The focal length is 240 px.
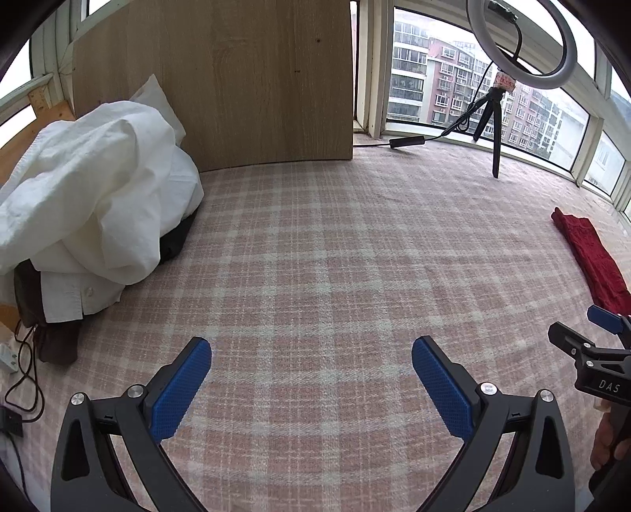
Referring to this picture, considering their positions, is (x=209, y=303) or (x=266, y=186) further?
(x=266, y=186)

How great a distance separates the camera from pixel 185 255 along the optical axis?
26.1 cm

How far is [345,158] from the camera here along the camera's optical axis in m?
0.383

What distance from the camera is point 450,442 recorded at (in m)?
0.126

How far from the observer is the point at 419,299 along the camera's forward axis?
213 mm

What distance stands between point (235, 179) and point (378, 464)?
1.342ft

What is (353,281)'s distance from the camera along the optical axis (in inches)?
9.05

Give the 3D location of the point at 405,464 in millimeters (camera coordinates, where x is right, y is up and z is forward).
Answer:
(69, -144, 122)

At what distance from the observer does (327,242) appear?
26.5 centimetres

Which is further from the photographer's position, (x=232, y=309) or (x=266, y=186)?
(x=266, y=186)

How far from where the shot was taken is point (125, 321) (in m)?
0.204

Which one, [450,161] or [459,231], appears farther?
[450,161]

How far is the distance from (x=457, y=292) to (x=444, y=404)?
177 millimetres

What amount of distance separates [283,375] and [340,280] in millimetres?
104

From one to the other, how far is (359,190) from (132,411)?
1.126 feet

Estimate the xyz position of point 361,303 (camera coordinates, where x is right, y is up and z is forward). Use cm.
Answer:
(4.5, -3.4, 21.5)

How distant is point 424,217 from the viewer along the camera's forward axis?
29.0 centimetres
